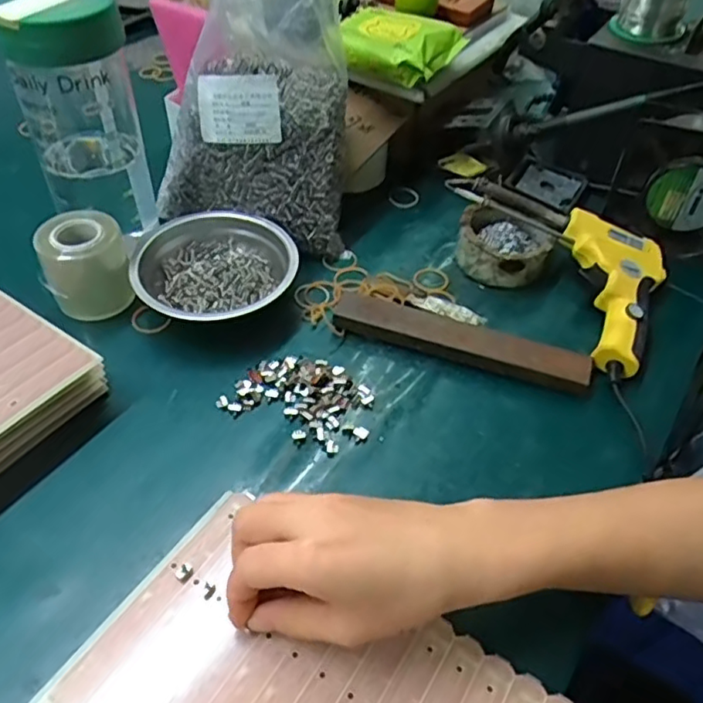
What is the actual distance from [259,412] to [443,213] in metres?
0.307

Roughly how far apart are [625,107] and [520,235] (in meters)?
0.133

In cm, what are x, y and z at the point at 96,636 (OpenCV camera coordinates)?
(-13.4, 15.0, 32.0)

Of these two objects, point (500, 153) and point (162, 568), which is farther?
point (500, 153)

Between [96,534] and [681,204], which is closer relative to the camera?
[96,534]

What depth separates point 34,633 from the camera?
32.7 cm

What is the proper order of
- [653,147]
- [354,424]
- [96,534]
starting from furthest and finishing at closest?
1. [653,147]
2. [354,424]
3. [96,534]

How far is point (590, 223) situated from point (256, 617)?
40.8 centimetres

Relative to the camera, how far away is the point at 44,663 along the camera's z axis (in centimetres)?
31.7

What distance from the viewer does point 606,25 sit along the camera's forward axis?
61.0cm

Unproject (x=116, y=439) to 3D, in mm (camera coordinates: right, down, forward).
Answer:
(-160, 60, 415)

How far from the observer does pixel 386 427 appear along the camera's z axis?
425 millimetres

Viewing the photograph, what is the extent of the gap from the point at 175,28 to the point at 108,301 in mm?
307

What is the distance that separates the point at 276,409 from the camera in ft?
1.422

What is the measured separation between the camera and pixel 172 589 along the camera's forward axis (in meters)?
0.337

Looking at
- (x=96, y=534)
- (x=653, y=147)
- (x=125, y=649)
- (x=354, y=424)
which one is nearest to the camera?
(x=125, y=649)

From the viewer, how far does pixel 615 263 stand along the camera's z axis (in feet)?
1.651

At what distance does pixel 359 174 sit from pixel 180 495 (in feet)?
1.222

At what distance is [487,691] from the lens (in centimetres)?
30.8

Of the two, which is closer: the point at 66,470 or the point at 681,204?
the point at 66,470

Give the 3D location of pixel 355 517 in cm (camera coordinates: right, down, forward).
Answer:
(0.2, 7.8, 28.6)

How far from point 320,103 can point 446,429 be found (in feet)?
0.964

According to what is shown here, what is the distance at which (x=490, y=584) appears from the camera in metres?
0.281
